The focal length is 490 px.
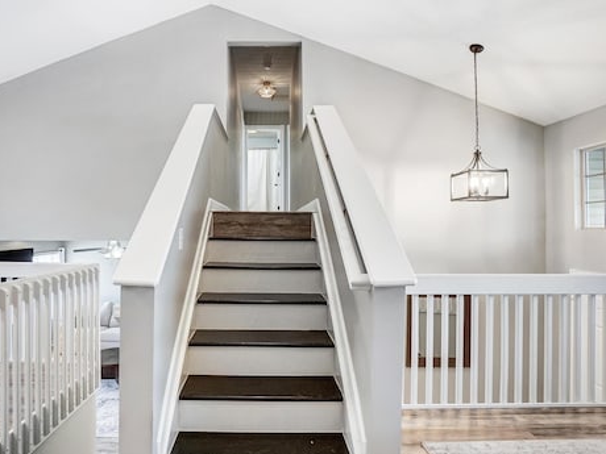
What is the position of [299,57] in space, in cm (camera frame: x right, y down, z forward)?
(-5, -185, 536)

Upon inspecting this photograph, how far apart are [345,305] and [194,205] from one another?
112 cm

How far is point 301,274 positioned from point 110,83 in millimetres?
3287

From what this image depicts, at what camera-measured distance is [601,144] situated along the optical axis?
4.62m

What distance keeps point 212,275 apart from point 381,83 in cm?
313

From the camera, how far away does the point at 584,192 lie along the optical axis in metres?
4.94

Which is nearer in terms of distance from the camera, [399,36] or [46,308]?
[46,308]

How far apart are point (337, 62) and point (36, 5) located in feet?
9.43

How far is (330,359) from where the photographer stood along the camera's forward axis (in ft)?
8.45

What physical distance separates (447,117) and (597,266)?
201 centimetres

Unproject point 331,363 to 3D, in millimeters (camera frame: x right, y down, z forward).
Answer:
(145, 724, 2571)

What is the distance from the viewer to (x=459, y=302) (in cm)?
307

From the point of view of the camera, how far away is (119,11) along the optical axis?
15.0 feet

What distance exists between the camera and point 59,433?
2.96 m

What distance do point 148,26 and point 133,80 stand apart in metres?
0.58

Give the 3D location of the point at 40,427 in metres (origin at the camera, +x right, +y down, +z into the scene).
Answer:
(-1.48, 1.13, 2.62)

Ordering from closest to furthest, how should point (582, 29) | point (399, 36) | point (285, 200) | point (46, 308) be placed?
point (46, 308), point (582, 29), point (399, 36), point (285, 200)

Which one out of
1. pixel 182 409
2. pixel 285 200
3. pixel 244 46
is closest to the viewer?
pixel 182 409

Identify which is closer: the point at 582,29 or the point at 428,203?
the point at 582,29

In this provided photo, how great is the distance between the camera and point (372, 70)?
17.2 ft

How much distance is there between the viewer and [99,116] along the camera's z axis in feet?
16.4

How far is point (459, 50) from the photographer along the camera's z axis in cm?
446

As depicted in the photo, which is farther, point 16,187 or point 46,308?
point 16,187
